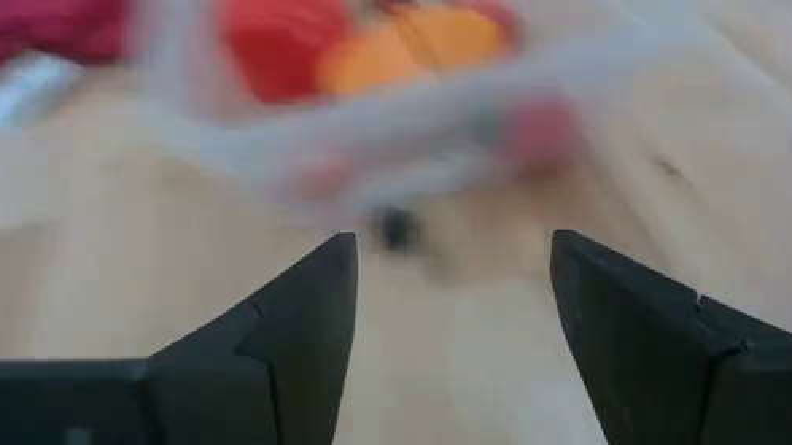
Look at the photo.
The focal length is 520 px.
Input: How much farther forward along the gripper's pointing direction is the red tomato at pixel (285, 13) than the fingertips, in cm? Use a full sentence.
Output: The forward offset of the red tomato at pixel (285, 13) from the gripper's fingertips along the approach axis is 11.4 centimeters.
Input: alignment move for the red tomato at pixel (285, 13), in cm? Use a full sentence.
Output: Along its own axes, the gripper should go toward the red tomato at pixel (285, 13) by 5.8 centimeters left and 3.9 centimeters up.
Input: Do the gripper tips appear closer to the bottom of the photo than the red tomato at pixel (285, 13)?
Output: Yes.
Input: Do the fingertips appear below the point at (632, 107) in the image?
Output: Yes.
